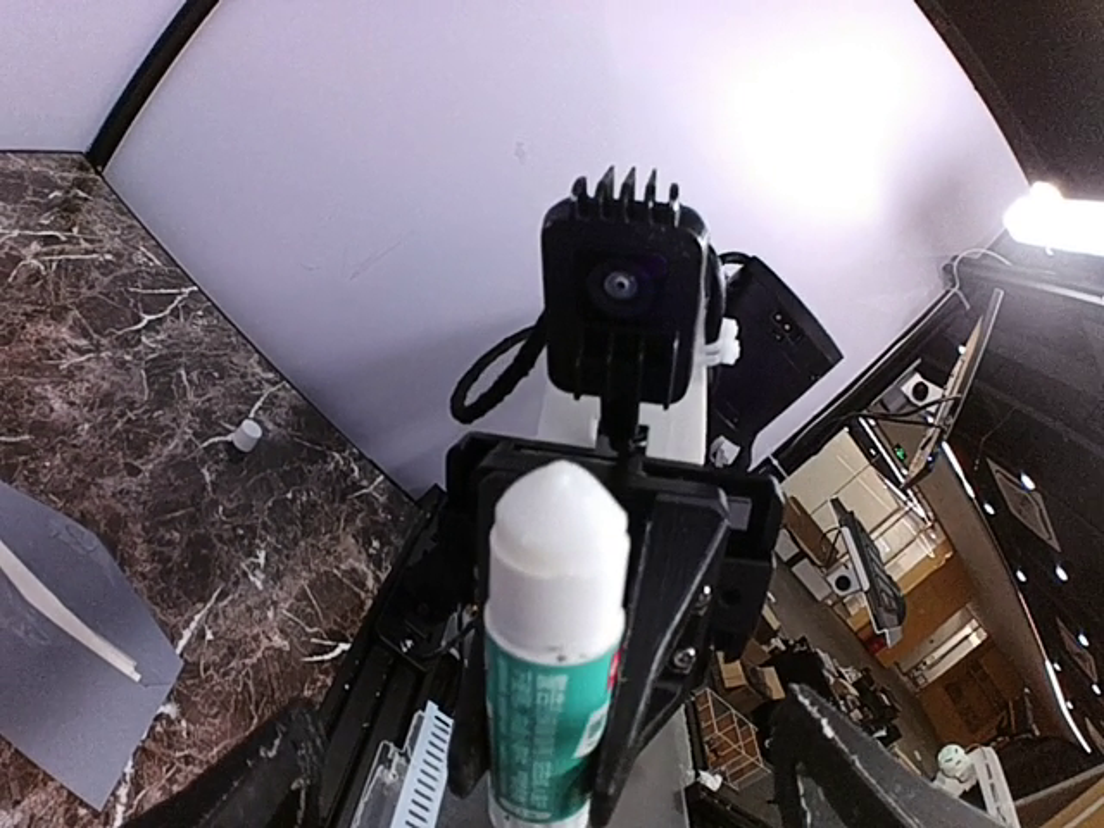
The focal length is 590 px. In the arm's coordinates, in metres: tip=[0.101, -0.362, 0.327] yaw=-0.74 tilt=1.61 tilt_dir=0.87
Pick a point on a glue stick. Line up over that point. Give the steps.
Glue stick: at (554, 616)
Going straight down, the gripper lands at: (551, 730)
Error right in the image ≈ -0.018 m
Error up in the image ≈ -0.001 m
Image right, in the arm's axes = (cos(yaw), sin(yaw)) = (cos(-0.74), sin(-0.74)) = (0.738, -0.674)
Image up, in the arm's axes = (-sin(yaw), cos(yaw)) = (0.674, 0.738)
Move = error right × image right + error up × image up = -0.018 × (0.738, -0.674) + (-0.001) × (0.674, 0.738) = (-0.014, 0.011) m
New position = tip + move = (0.101, -0.362) + (-0.014, 0.011) = (0.087, -0.351) m
Distance to move = √((-0.014)² + 0.011²) = 0.018 m
Lined up before moving (within 0.02 m)? 0.018 < 0.02, so yes
